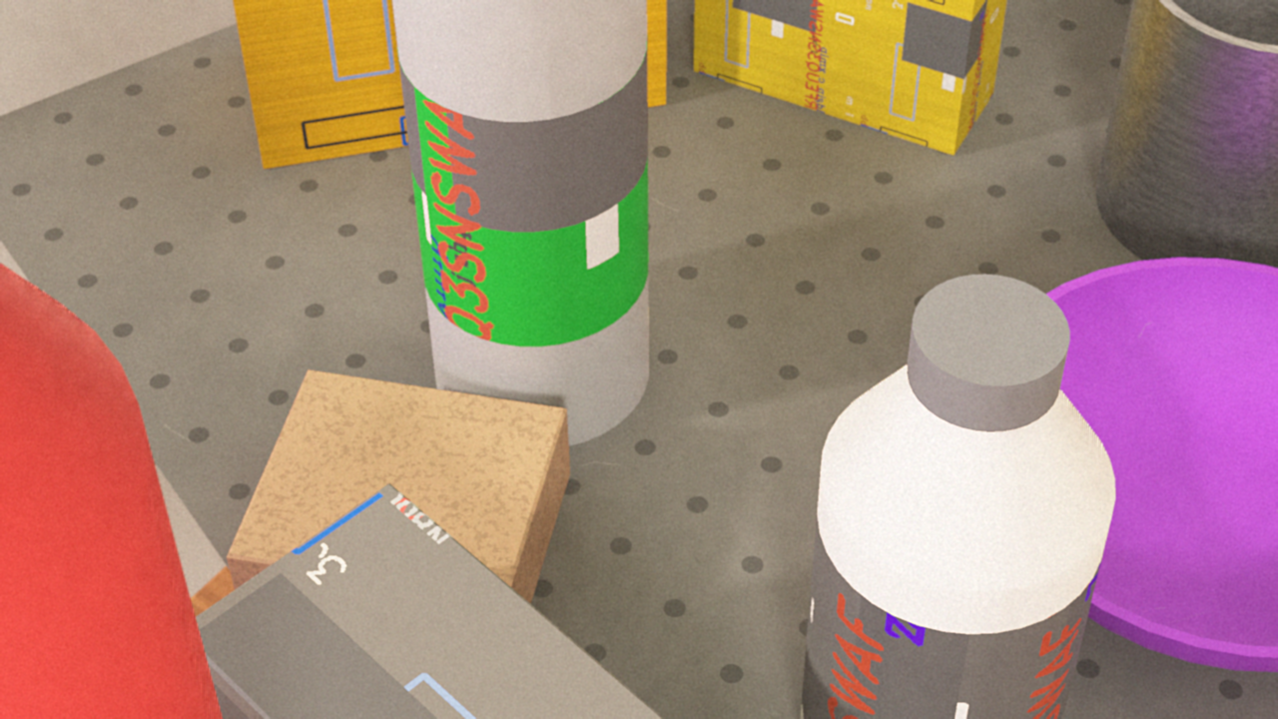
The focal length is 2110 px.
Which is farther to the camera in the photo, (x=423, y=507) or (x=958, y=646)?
(x=423, y=507)

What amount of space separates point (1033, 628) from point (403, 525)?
13.9cm

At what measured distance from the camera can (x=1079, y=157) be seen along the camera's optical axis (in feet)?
2.140

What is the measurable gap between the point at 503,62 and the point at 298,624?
133mm

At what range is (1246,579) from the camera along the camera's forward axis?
1.752ft

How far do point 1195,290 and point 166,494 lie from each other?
24.72 inches

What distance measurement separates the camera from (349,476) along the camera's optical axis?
1.737 ft

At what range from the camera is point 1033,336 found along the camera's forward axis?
1.323ft

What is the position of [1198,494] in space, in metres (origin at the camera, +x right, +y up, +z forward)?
(0.147, -0.035, 0.553)

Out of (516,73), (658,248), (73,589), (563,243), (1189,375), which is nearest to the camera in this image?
(73,589)

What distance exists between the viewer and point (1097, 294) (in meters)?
0.567

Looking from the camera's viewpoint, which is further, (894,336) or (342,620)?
(894,336)

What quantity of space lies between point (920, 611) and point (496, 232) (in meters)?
0.152

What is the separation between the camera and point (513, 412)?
1.784ft

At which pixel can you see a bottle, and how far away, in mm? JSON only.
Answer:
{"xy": [958, 521], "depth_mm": 412}

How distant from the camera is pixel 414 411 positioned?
0.544m

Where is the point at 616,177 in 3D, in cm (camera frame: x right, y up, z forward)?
(-0.5, 4.4, 51.4)

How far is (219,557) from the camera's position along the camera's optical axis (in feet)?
3.686
